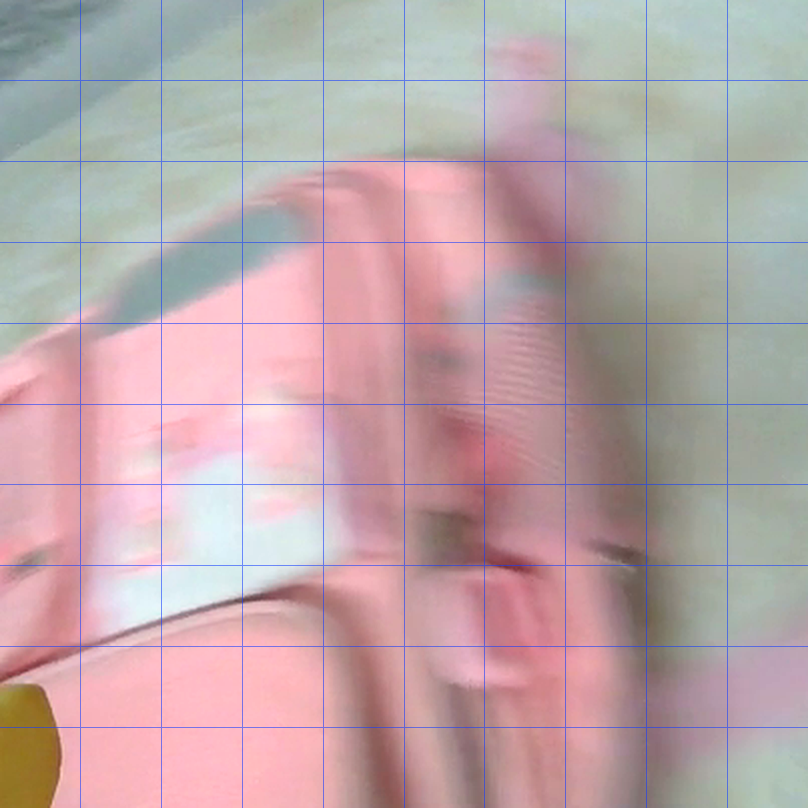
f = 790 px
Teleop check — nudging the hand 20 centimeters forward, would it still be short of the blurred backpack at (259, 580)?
No.
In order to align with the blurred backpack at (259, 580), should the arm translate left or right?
left
